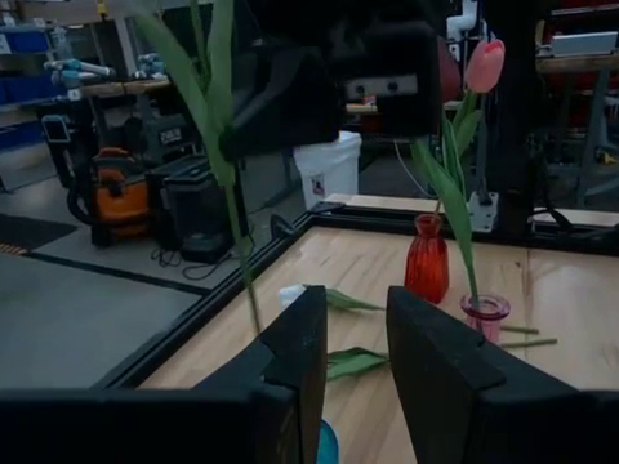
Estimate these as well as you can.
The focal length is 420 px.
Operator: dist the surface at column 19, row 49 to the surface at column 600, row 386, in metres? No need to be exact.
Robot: 5.72 metres
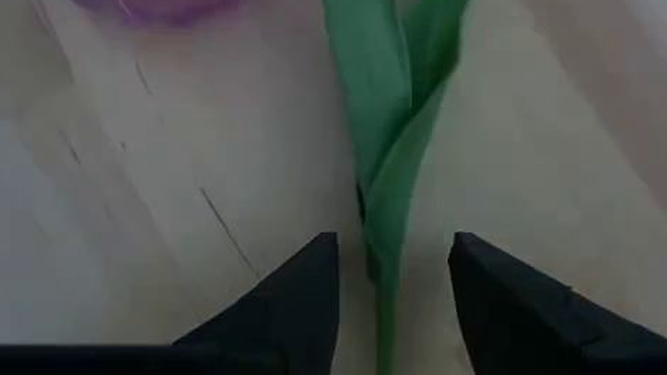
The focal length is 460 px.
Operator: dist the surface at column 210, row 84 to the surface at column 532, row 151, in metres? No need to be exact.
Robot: 0.08 metres
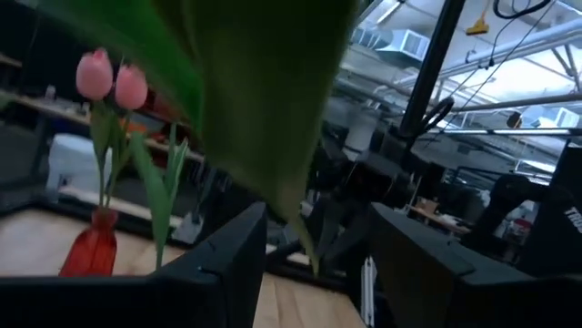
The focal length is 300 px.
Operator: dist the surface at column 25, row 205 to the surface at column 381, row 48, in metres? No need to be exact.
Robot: 4.18 metres
